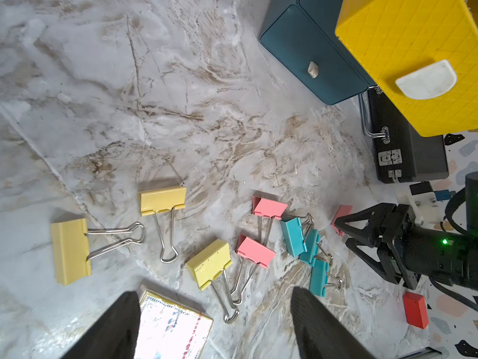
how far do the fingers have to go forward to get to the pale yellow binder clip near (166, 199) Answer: About 5.6 in.
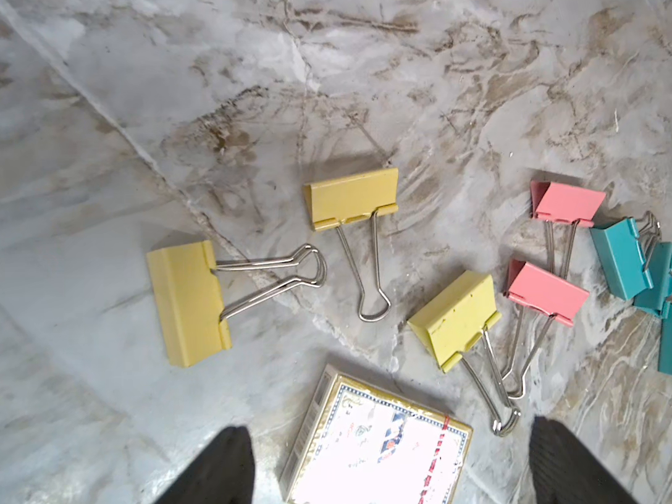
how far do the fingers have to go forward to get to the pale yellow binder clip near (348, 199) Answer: About 5.6 in.
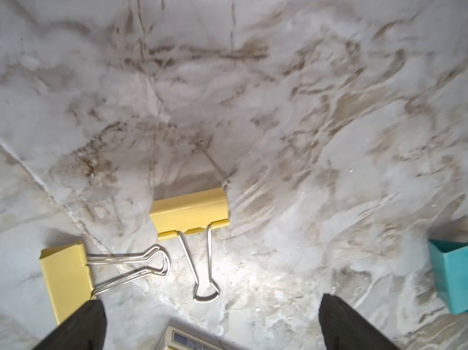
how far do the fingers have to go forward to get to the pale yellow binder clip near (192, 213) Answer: About 2.7 in.
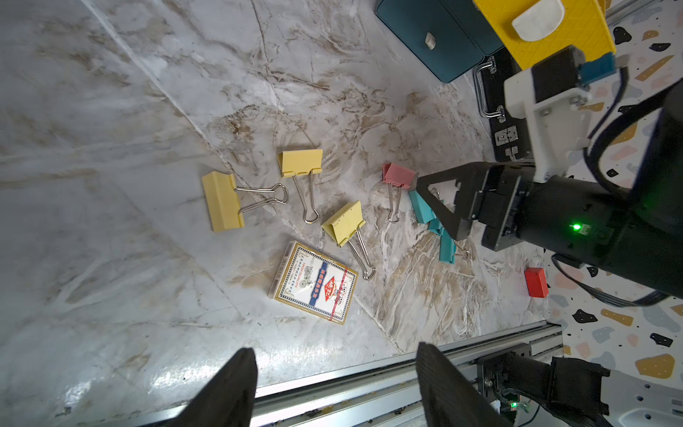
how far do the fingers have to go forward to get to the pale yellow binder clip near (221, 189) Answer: About 5.8 in.
